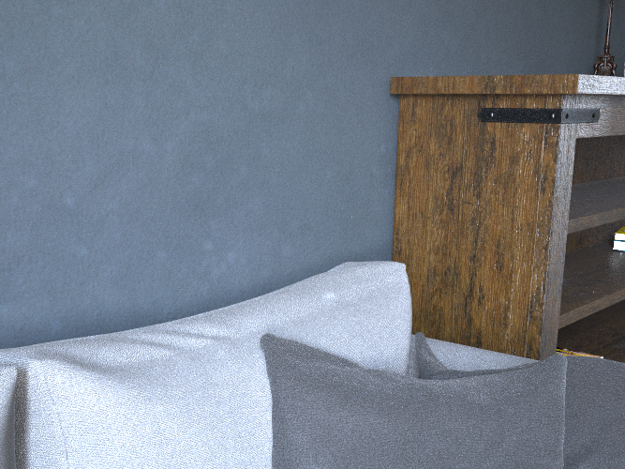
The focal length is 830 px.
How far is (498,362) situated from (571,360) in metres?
0.24

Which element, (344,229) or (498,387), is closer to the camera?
(498,387)

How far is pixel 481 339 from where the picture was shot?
1989 mm

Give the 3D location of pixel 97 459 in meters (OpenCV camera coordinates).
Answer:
(-0.28, 0.30, 1.06)

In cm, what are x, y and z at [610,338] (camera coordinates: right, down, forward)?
(96, 34, 276)

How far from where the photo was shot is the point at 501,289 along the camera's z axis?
76.4 inches

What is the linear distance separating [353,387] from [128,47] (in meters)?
0.70

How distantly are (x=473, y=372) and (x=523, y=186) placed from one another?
572 millimetres

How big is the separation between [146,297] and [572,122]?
39.0 inches

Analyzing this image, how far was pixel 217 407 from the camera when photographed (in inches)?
45.8

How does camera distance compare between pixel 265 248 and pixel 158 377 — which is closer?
pixel 158 377

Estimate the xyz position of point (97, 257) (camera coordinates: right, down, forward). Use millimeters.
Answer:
(-375, 40, 1431)

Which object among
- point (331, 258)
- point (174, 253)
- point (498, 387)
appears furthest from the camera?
point (331, 258)

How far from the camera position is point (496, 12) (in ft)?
7.93

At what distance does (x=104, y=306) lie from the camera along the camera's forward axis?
1454mm

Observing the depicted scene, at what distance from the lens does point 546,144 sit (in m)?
1.84

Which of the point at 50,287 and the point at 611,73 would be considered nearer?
the point at 50,287

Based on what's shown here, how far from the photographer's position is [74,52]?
4.44 feet

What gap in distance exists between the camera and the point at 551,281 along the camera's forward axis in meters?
1.89

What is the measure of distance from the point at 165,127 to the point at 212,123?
119 mm

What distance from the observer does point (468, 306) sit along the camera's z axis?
78.7 inches

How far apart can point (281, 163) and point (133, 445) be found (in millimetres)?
850

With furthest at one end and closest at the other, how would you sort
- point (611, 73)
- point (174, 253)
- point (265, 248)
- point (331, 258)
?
1. point (611, 73)
2. point (331, 258)
3. point (265, 248)
4. point (174, 253)
